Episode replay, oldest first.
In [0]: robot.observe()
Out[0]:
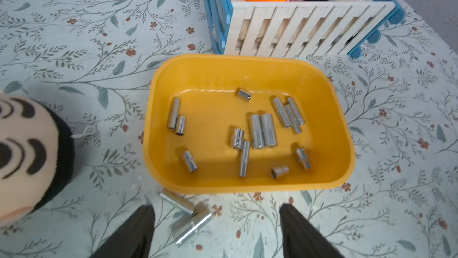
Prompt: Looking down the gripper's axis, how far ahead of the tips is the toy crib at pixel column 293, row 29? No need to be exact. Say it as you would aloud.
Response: Twenty-four centimetres

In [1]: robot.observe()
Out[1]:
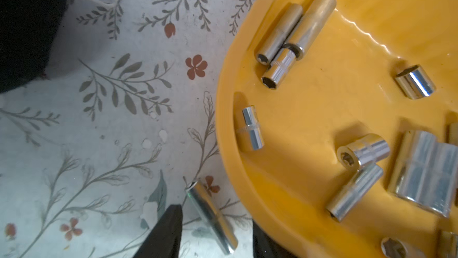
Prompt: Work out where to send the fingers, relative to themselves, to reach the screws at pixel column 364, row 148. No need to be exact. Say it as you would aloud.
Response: Right: ten centimetres, then up: one centimetre, then forward: three centimetres

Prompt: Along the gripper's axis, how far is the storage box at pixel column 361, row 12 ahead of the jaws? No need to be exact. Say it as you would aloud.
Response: Eight centimetres

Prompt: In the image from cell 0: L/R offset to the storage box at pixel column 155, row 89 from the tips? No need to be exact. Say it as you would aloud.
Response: Left: eight centimetres

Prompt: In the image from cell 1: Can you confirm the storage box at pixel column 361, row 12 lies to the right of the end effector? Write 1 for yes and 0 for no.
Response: 1

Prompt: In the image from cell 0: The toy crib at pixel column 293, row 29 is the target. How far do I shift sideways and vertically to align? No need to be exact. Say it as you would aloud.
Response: Right: eleven centimetres, then up: seven centimetres

